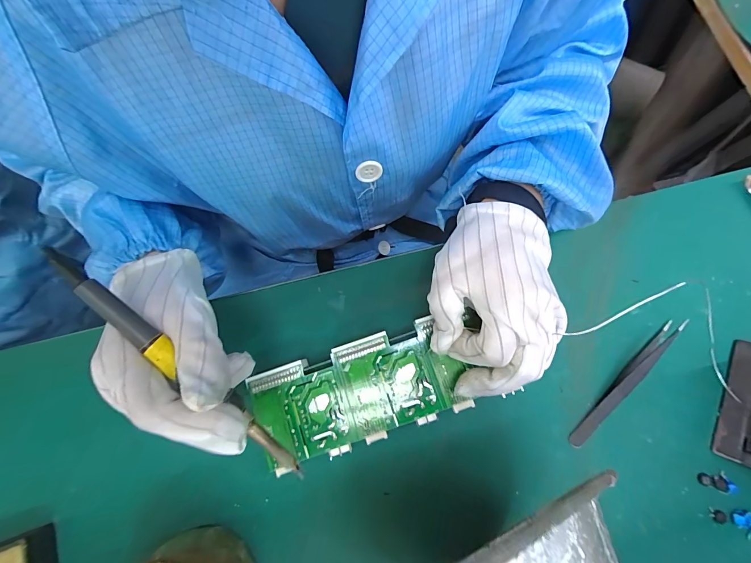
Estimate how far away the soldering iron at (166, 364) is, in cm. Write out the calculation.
Edges: (49, 260), (298, 464)
Real span across the line of sight ≈ 19.5 cm
Span in the image = √((298 - 49)² + (464 - 260)²) = 322 px
Focal length ≈ 330 px
Depth = focal length × real span / span in the image = 330 × 19.5 / 322 = 20.0 cm
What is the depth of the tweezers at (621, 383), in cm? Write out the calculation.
Edges: (686, 319), (570, 444)
Real span across the line of sight ≈ 13.3 cm
Span in the image = √((686 - 570)² + (444 - 319)²) = 171 px
Depth = focal length × real span / span in the image = 330 × 13.3 / 171 = 25.7 cm
